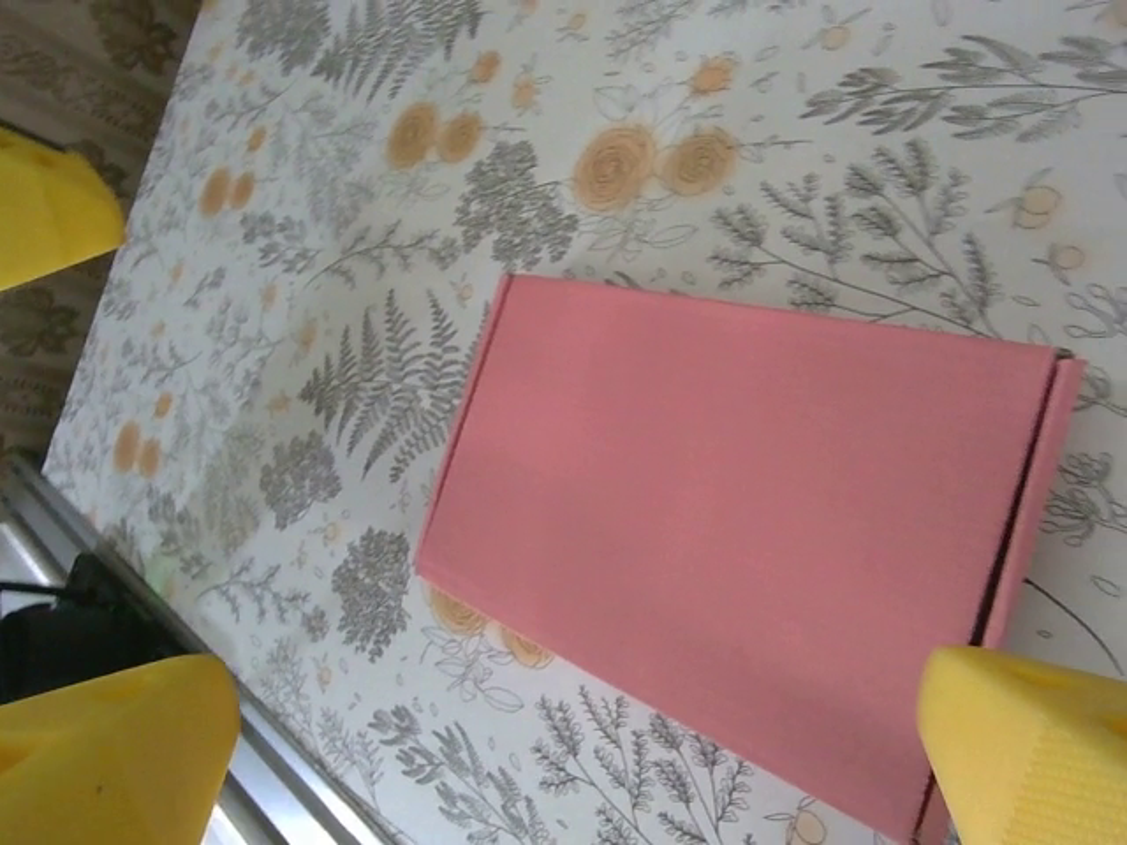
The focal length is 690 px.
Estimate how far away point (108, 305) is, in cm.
58.7
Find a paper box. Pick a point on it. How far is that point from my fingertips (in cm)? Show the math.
Where the fingertips would meet: at (577, 683), depth ≈ 9.3 cm
Paper box: at (742, 509), depth ≈ 20.8 cm
Forward = object depth - fingertip depth = 20.8 - 9.3 = 11.5 cm
Right of the fingertips ≈ 5.1 cm
Down from the fingertips ≈ -0.9 cm
Straight-line distance = √(forward² + right² + down²) = √(11.5² + 5.1² + (-0.9)²) = 12.6 cm
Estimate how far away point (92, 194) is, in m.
0.211
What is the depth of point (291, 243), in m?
0.437
